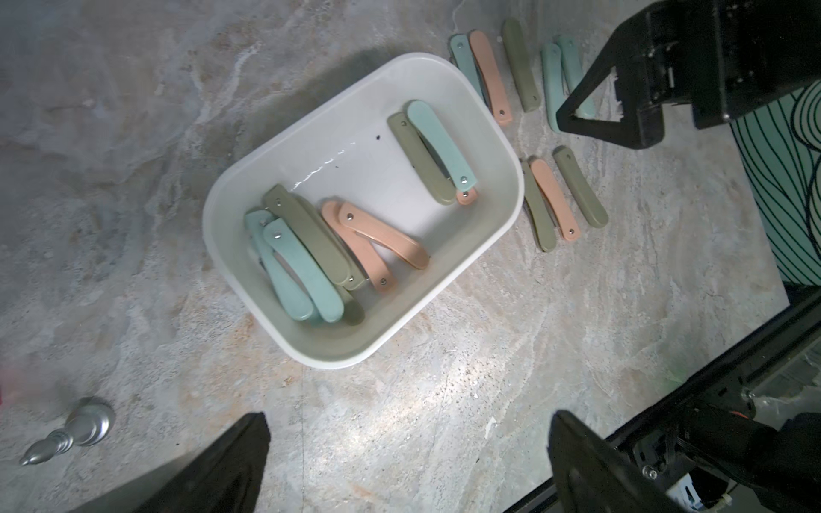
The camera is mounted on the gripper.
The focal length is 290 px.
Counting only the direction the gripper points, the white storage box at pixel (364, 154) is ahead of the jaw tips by 23.9 centimetres.
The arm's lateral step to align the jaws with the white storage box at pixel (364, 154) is 4.0 centimetres to the left.
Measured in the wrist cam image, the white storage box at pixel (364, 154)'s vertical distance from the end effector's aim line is 4.7 centimetres up.
